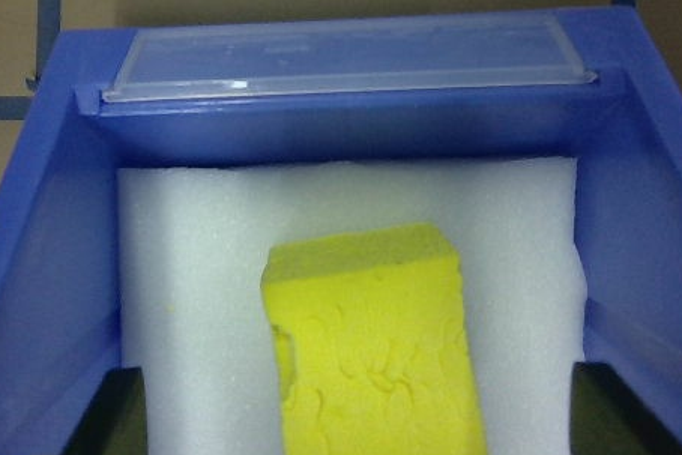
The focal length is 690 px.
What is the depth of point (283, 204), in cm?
25.7
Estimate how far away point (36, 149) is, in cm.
20.8
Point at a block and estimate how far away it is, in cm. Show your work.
Location: (379, 356)
Endpoints: (280, 369), (467, 344)
Size in pixels = √((467 − 280)² + (369 − 344)²) = 189 px
Real size ≈ 5.4 cm
Distance from the camera = focal length × real size ÷ size in pixels = 690 × 5.4 ÷ 189 = 19.7 cm
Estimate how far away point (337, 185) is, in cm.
25.8
